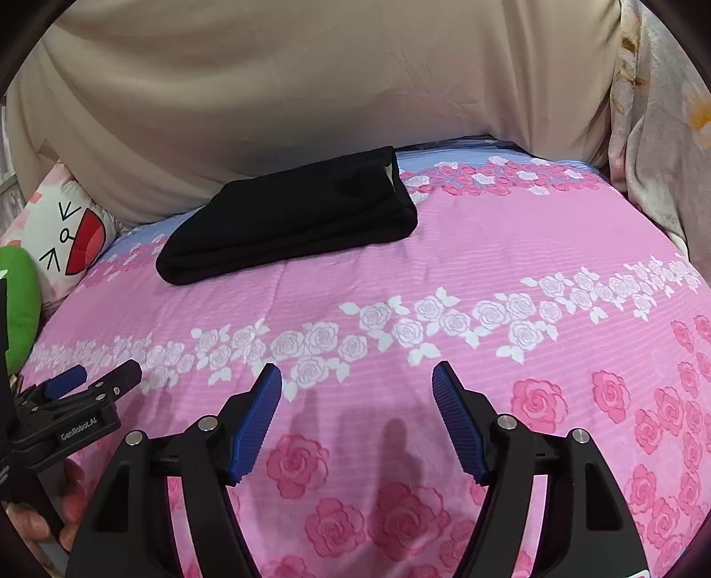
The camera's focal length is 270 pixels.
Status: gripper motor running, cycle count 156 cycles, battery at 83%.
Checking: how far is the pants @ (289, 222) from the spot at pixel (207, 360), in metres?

approximately 0.142 metres

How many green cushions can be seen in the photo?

Just one

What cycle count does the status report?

The status reports 156 cycles.

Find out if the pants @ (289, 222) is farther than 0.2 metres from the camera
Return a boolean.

true

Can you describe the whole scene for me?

A folded black piece of cloth lies on a bed covered with a pink sheet printed with white and pink roses. A beige padded headboard is behind it, with a white patterned pillow and a green cushion at the left and a light curtain at the right. Black gripper fingers with blue pads reach in from the bottom, and another gripper shows at the left edge.

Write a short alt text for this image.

Folded black cloth on a floral bed

